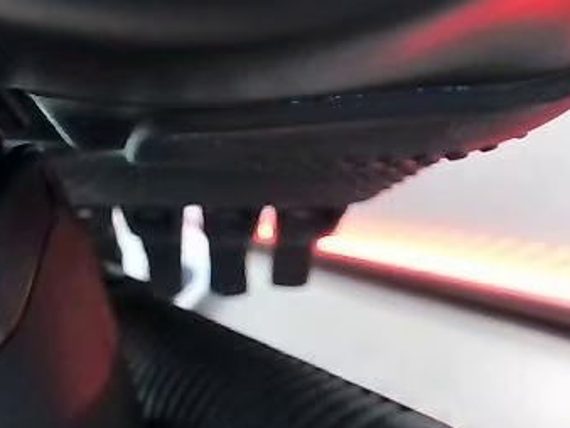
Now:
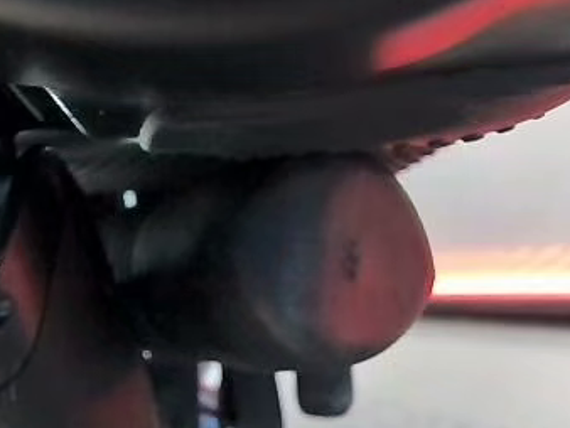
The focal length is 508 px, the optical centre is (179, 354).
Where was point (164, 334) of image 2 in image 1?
moved
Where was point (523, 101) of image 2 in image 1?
on the gripper
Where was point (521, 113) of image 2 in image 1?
on the gripper
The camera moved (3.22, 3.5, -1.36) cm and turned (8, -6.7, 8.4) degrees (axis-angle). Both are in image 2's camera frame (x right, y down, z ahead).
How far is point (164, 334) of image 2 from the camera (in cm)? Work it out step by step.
Match in image 1: it moved, so can't triangulate
Depth ~ 8.9 cm
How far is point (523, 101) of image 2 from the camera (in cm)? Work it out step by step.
Match in image 1: it moves with the camera, so can't triangulate
Depth ~ 5.3 cm
